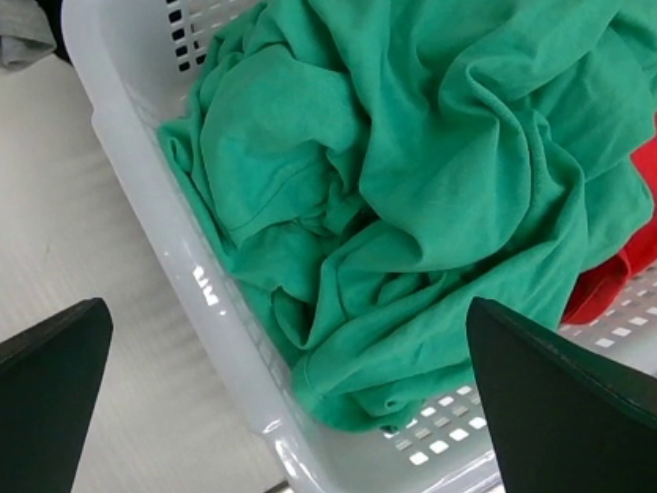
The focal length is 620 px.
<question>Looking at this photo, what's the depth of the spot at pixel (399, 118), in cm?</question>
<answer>Close to 25.6 centimetres.</answer>
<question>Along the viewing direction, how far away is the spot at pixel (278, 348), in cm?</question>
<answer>Depth: 27.6 centimetres.</answer>
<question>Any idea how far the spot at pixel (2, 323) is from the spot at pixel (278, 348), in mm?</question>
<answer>Looks like 154 millimetres.</answer>
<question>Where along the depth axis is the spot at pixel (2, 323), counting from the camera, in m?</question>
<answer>That's 0.315 metres.</answer>
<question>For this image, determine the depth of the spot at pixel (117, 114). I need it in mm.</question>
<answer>Depth: 239 millimetres.</answer>
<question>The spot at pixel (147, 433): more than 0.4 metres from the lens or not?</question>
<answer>no</answer>
